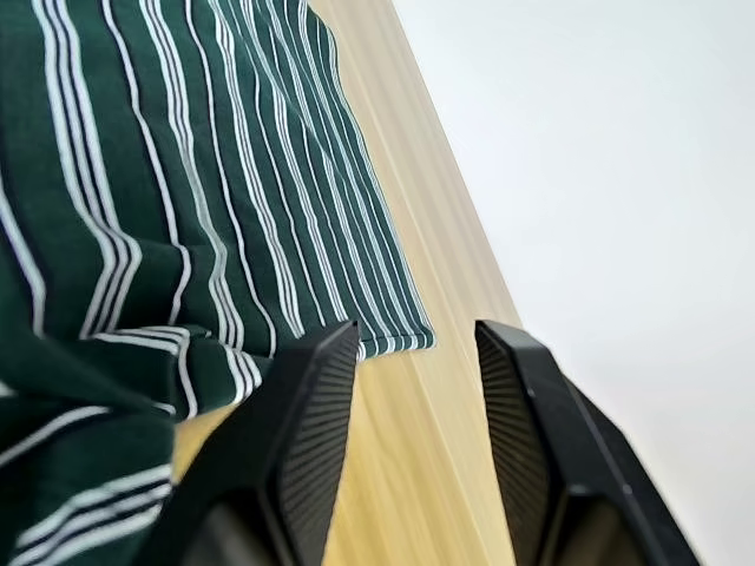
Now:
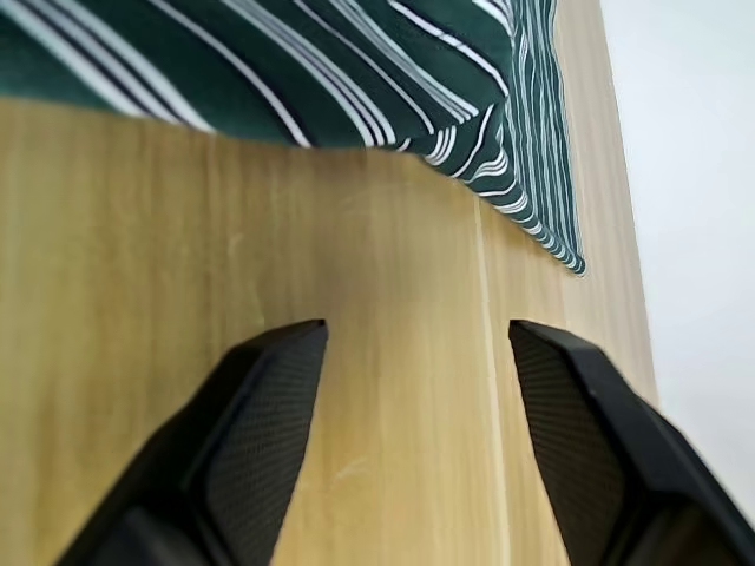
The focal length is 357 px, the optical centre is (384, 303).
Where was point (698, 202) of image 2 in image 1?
[511, 198]
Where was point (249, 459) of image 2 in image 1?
on the gripper
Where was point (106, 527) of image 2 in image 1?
on the gripper
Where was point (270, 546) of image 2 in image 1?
on the gripper
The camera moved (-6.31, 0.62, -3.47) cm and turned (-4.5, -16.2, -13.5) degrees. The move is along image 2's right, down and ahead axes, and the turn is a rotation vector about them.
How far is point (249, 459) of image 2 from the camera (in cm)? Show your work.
In image 1: it moves with the camera, so can't triangulate
Depth by eye ≈ 6.2 cm
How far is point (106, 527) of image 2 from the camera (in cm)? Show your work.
In image 1: it moves with the camera, so can't triangulate
Depth by eye ≈ 4.6 cm
